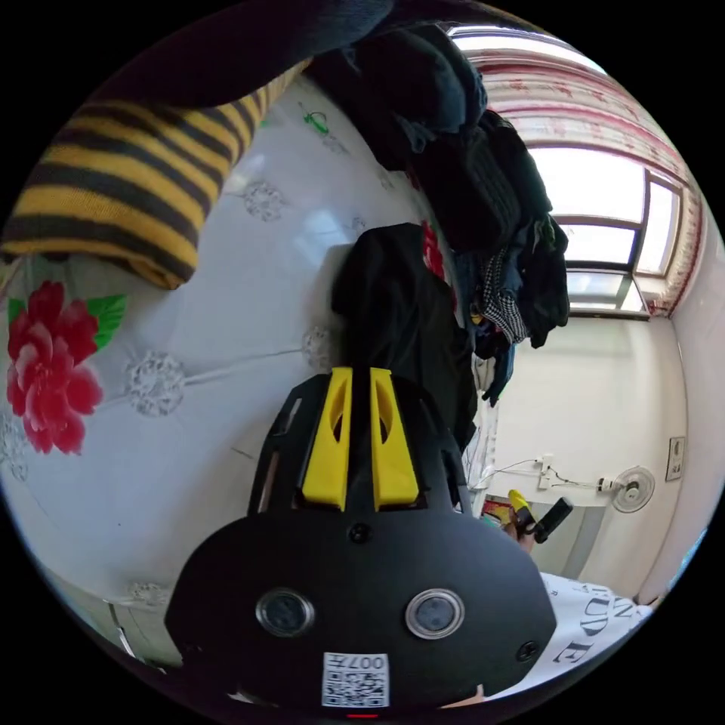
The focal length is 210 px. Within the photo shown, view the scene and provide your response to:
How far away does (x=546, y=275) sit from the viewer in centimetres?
42.4

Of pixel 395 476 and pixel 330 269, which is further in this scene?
pixel 330 269

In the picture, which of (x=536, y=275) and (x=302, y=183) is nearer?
(x=302, y=183)

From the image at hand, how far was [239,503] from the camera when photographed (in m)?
0.126

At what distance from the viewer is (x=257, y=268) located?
0.460ft

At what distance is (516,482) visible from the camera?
170.5 centimetres

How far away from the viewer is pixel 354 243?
0.229m

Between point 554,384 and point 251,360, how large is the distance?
2768 millimetres

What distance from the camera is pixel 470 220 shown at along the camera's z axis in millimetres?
454

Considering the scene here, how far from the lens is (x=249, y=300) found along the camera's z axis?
0.456 ft

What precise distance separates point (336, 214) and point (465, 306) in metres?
0.639

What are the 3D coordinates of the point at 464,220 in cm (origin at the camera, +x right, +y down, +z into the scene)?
(27.4, -40.8, 46.4)

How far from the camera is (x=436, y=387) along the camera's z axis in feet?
1.412

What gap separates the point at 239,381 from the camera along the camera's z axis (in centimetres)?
13.6

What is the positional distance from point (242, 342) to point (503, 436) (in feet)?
8.537

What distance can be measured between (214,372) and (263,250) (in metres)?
0.101

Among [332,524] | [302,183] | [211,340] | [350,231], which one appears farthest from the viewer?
[350,231]

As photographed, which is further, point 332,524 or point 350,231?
point 350,231

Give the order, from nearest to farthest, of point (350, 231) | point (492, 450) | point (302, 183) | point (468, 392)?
1. point (302, 183)
2. point (350, 231)
3. point (468, 392)
4. point (492, 450)

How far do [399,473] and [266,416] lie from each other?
0.122m

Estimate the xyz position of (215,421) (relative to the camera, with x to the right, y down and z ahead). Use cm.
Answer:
(-10.1, 3.6, 12.0)

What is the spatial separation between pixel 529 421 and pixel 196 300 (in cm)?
267.7

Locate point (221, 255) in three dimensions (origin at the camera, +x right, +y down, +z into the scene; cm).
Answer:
(-10.1, -7.9, 11.7)
